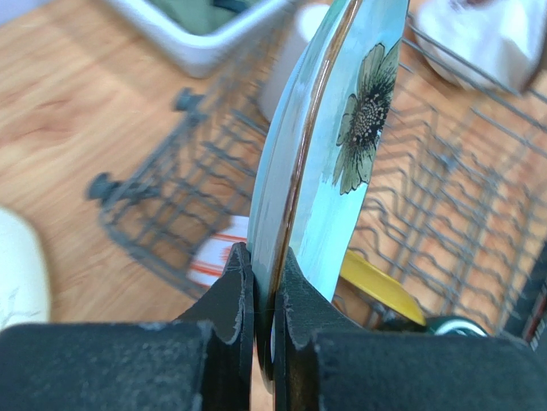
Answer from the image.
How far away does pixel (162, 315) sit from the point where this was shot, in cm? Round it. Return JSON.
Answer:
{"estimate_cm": 37}
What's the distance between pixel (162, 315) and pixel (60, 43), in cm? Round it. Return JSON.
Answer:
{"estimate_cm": 37}
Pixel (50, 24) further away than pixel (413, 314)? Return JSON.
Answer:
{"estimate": true}
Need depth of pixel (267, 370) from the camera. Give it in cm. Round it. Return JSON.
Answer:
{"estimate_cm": 11}
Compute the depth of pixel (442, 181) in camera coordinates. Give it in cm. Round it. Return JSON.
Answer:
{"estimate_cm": 50}
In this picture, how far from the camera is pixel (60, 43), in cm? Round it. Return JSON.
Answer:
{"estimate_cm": 46}
